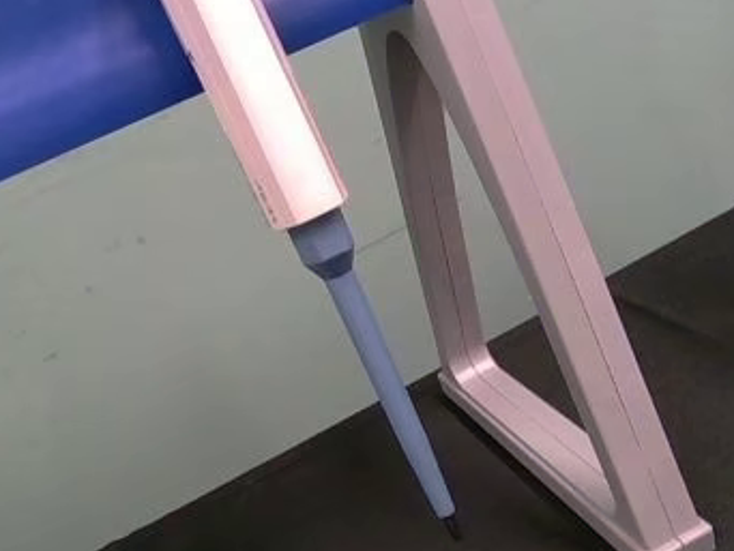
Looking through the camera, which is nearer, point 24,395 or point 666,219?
point 24,395

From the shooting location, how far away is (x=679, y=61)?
30.62 inches

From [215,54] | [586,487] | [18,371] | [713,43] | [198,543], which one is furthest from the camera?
[713,43]

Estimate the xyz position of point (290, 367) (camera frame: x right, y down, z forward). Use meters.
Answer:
(-0.064, 0.077, 0.705)

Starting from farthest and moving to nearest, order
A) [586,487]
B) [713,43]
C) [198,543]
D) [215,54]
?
[713,43] > [198,543] > [586,487] > [215,54]

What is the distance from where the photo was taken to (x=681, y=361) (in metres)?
0.371

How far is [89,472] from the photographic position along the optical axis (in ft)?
2.195

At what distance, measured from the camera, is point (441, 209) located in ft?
1.119

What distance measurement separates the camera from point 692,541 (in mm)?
273

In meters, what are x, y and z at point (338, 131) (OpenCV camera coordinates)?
(-0.024, -0.115, 0.685)

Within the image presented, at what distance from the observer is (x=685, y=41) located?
77.3cm

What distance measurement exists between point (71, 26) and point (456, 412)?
23.9cm

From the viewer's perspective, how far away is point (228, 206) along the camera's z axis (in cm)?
65.6

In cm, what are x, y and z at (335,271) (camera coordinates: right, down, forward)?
(-0.9, -0.1, 23.9)

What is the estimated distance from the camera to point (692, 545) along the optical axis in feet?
0.897

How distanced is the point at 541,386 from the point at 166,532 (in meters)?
0.191

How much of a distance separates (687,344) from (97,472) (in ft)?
1.569

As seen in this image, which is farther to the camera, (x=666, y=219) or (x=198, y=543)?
(x=666, y=219)

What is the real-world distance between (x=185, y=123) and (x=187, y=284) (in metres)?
0.124

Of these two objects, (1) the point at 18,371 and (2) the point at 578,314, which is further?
(1) the point at 18,371

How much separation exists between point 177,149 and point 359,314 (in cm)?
42.8

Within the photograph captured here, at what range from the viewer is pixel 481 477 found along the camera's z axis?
352mm

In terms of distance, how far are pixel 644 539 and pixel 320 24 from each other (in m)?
0.188
